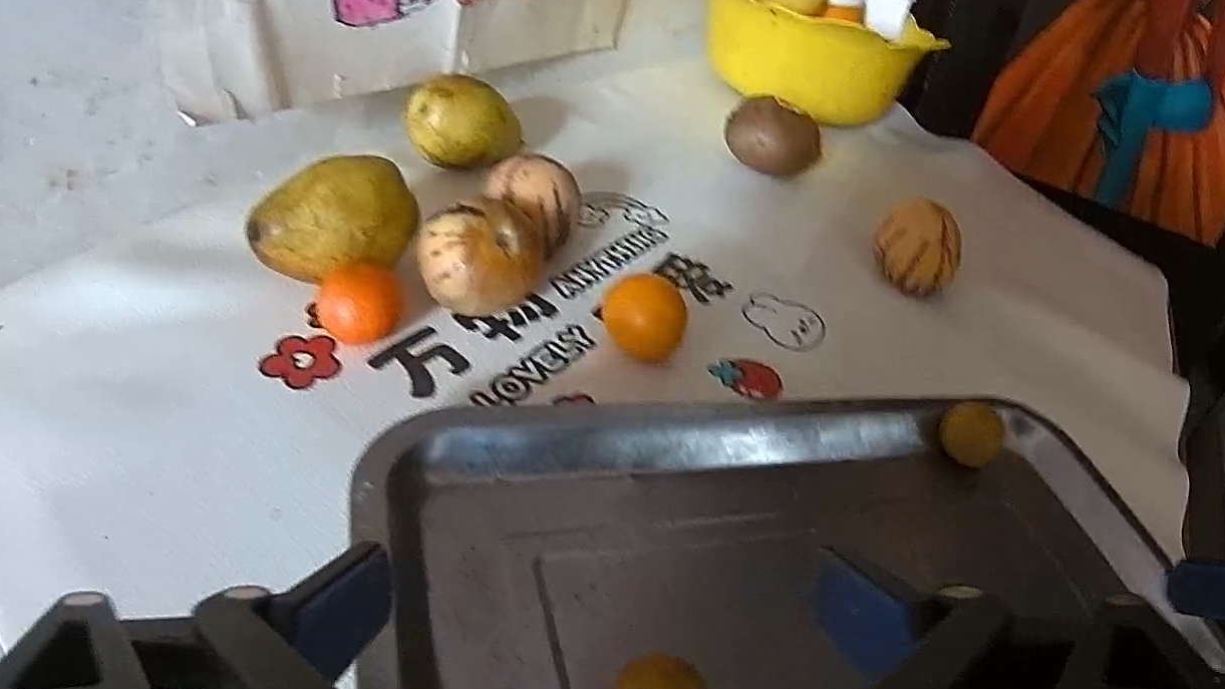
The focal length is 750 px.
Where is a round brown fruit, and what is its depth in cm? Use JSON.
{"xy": [481, 259], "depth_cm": 28.0}
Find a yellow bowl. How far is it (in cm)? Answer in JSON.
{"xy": [843, 72], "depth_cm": 51.3}
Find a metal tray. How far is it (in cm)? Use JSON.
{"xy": [553, 544], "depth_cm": 22.4}
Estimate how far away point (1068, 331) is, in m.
0.40
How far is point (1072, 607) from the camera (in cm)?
23.5
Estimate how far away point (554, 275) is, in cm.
34.1
